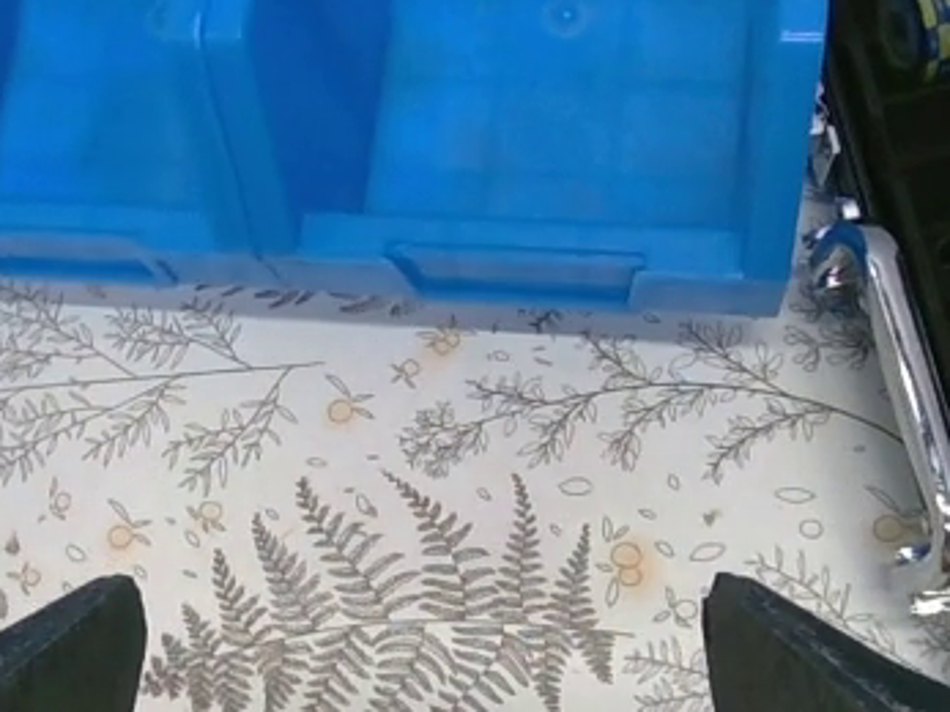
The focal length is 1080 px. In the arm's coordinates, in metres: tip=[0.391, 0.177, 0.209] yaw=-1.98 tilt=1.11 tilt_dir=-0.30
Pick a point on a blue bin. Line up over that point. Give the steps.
Blue bin: pixel (370, 45)
Going straight down, the gripper lands at: (561, 668)
Offset right in the image ≈ -0.057 m
Offset up in the image ≈ 0.209 m
Image right, in the arm's axes = (cos(yaw), sin(yaw)) = (cos(-1.98), sin(-1.98)) = (-0.398, -0.917)
Image up, in the arm's axes = (-sin(yaw), cos(yaw)) = (0.917, -0.398)
Move = offset right * image right + offset up * image up = -0.057 * (-0.398, -0.917) + 0.209 * (0.917, -0.398) = (0.214, -0.031) m
Goal = tip + move = (0.391, 0.177) + (0.214, -0.031) = (0.605, 0.146) m
Distance to move = sqrt(0.214^2 + (-0.031)^2) = 0.216 m
Lined up before the move (within 0.02 m)? 0.216 >= 0.02, so no
